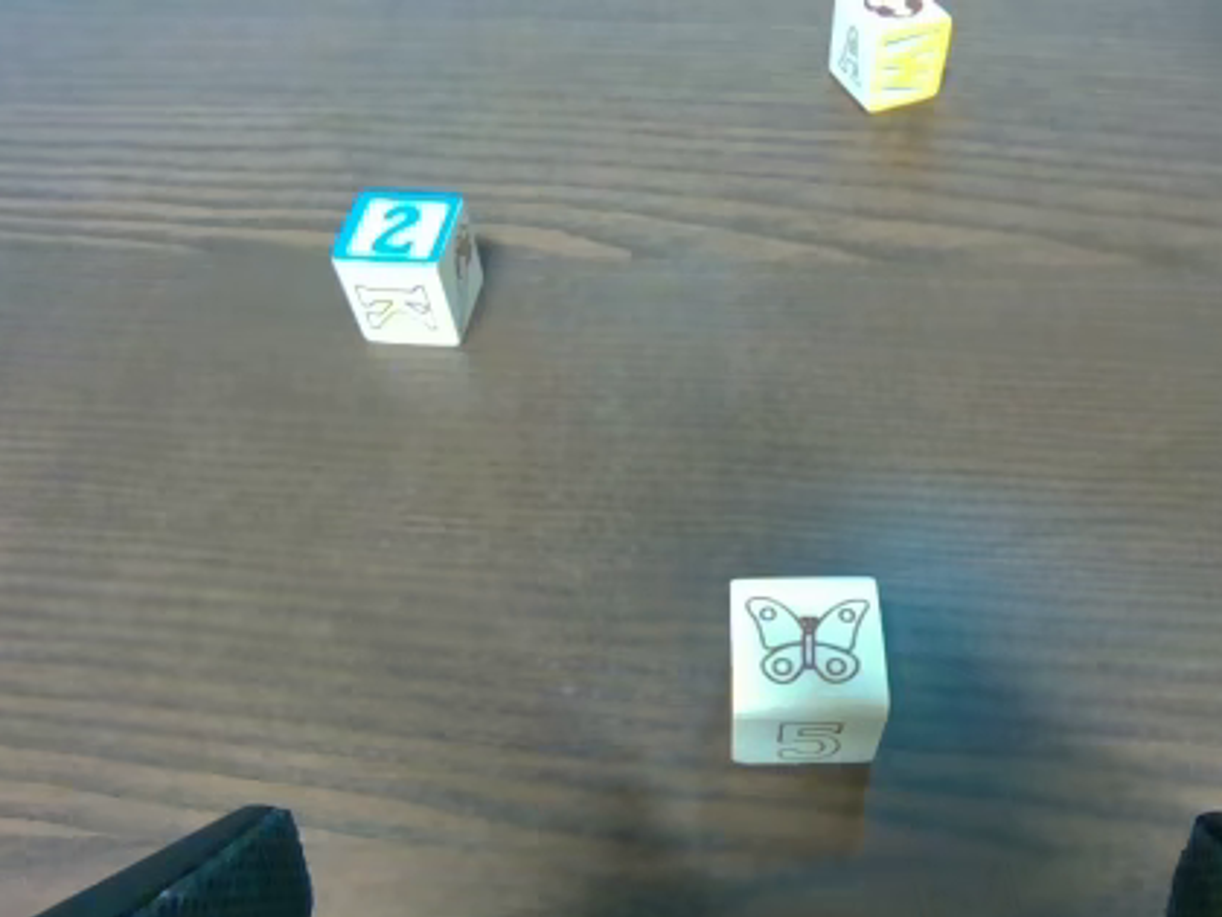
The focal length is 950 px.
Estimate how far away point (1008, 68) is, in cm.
35.5
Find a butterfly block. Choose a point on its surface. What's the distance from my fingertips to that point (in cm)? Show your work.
Where the fingertips would meet: at (722, 860), depth ≈ 9.5 cm
Butterfly block: at (813, 694), depth ≈ 17.8 cm
Forward = object depth − fingertip depth = 17.8 − 9.5 = 8.3 cm
Right of the fingertips ≈ 1.6 cm
Down from the fingertips ≈ -0.2 cm
Distance = √(forward² + right² + down²) = √(8.3² + 1.6² + (-0.2)²) = 8.5 cm
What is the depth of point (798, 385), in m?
0.27
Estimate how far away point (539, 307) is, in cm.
28.3
